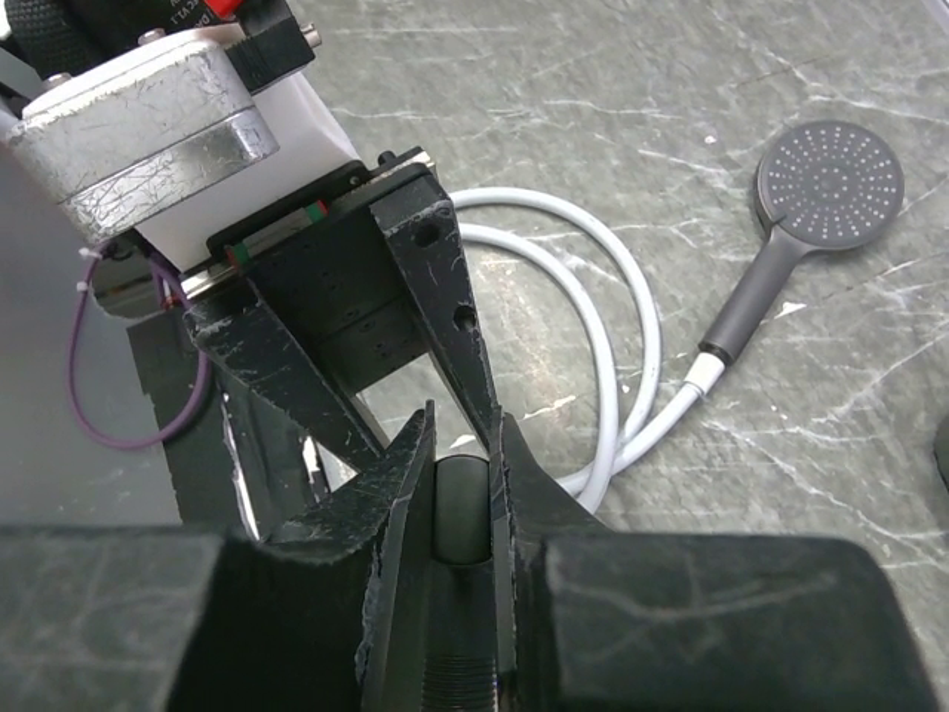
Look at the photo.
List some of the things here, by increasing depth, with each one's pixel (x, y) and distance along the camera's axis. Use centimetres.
1. white shower hose: [617, 448]; 46.6 cm
2. gray shower head: [831, 186]; 49.8 cm

